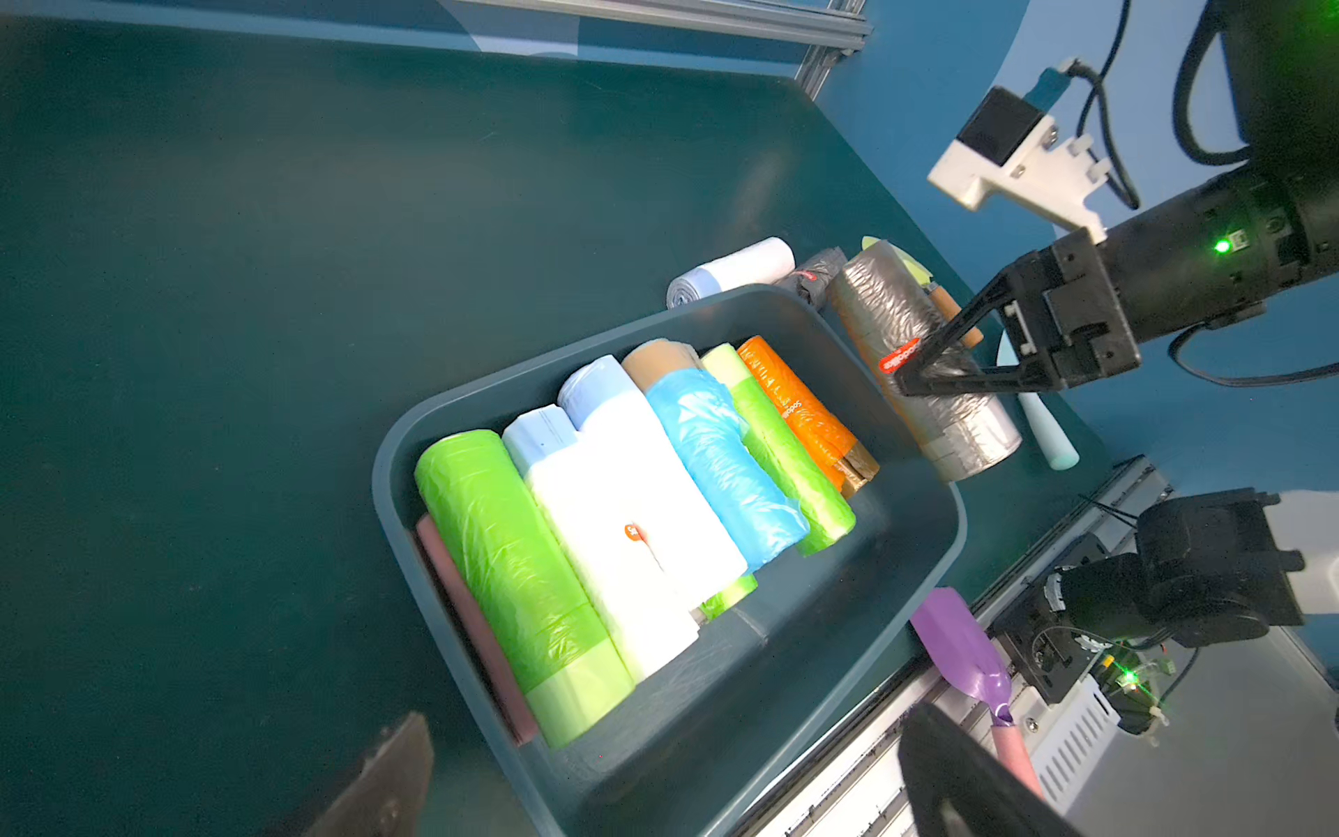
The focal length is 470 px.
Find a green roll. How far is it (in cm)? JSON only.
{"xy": [509, 556], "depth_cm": 21.6}
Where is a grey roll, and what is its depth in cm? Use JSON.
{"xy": [964, 431], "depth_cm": 28.9}
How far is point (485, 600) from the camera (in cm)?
21.5
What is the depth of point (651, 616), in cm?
22.8
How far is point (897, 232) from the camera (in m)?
0.64
